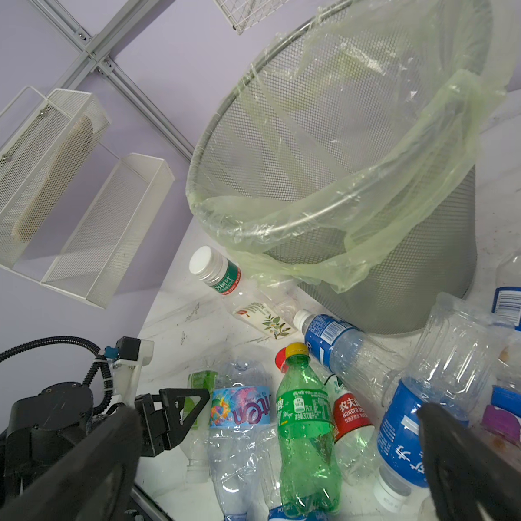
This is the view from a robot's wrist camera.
Query: Does the TCP fall short of the green bottle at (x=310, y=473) after 300 mm along its heading? (Y/N)
Result: N
Query: Tell me how far into the scene the red label at (x=351, y=417) sits, measured from the camera.
Result: 327 mm
Query: The red label at (x=351, y=417) is to the right of the end effector, true? (Y/N)
Result: Y
Query: Where is the green bottle left-right relative to the gripper fingers, and how far?
Result: right by 37 mm
